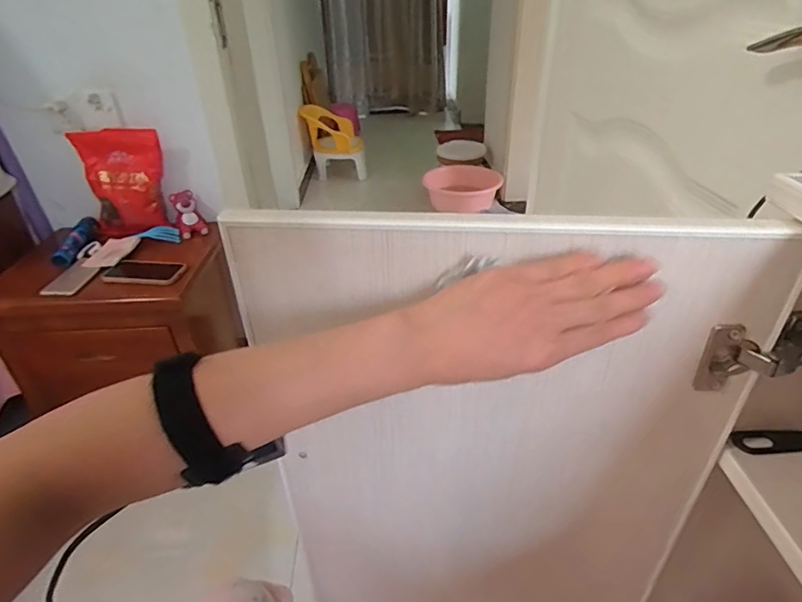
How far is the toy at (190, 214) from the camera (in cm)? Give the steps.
Endpoints: (177, 192), (190, 238)
Real span ≈ 12.1 cm
Apparent span = sqrt((190 - 177)^2 + (238 - 192)^2) = 48 px
Focal length ≈ 500 px
Depth = focal length * real span / apparent span = 500 * 12.1 / 48 = 126.0 cm
